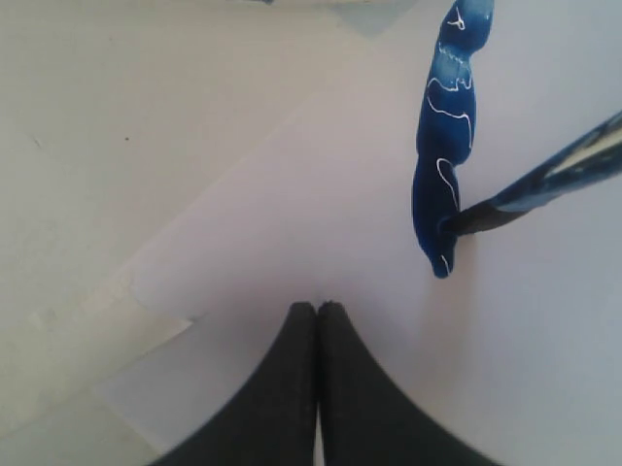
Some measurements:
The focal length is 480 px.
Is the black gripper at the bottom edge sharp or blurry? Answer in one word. Blurry
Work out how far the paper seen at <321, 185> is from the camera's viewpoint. 149 mm
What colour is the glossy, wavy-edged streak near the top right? It is dark blue.
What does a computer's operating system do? It manages the computer's hardware and lets other programs run on it.
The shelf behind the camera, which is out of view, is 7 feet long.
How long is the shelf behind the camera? The shelf behind the camera is 7 feet long.
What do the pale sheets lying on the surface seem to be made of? They seem to be made of paper.
